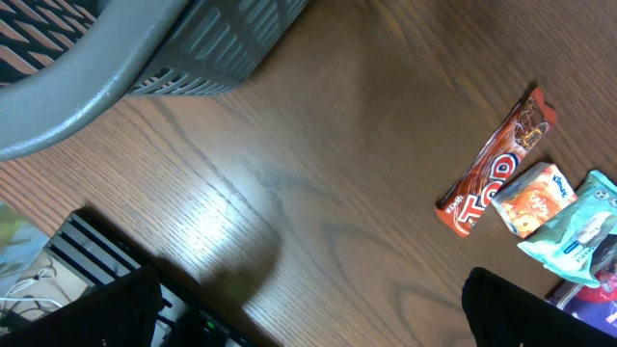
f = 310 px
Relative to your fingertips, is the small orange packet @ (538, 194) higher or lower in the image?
higher
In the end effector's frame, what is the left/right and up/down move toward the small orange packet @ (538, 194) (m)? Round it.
right: 0.24 m, down: 0.09 m
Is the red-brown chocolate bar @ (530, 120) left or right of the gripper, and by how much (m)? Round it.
right: 0.24 m
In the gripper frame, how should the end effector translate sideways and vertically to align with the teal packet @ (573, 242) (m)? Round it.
right: 0.28 m, down: 0.14 m
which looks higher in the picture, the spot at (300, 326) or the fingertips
the fingertips
